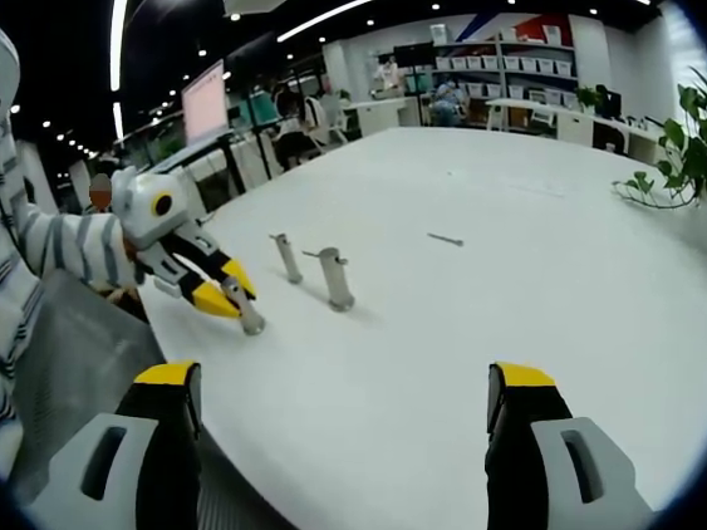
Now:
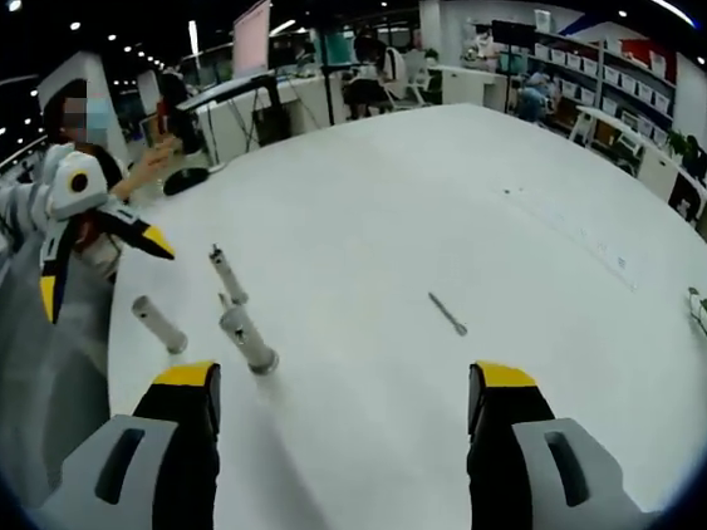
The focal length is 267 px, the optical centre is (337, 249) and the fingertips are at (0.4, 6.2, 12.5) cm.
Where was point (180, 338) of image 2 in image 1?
[258, 321]
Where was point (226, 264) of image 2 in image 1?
[287, 246]
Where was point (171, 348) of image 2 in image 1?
[247, 329]
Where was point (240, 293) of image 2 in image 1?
[297, 274]
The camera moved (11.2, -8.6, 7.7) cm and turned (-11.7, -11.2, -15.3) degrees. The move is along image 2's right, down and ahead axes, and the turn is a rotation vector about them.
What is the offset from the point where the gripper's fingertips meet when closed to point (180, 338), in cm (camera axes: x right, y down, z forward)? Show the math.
Match in image 1: (258, 321)
Lens distortion: too large to triangulate
Depth: about 21.2 cm
Right of the camera: about -14.9 cm
Down from the camera: about 8.5 cm
From the fingertips = (right, down, depth) - fingertips = (-14.9, 8.5, 21.2) - (0.4, 6.2, 12.5) = (-15.3, 2.3, 8.7) cm
Between the fingers? no
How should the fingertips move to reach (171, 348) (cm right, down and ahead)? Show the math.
Match in image 1: (247, 329)
Lens distortion: too large to triangulate
Depth: about 20.6 cm
Right of the camera: about -15.8 cm
Down from the camera: about 9.5 cm
From the fingertips = (right, down, depth) - fingertips = (-15.8, 9.5, 20.6) - (0.4, 6.2, 12.5) = (-16.2, 3.3, 8.1) cm
Between the fingers? no
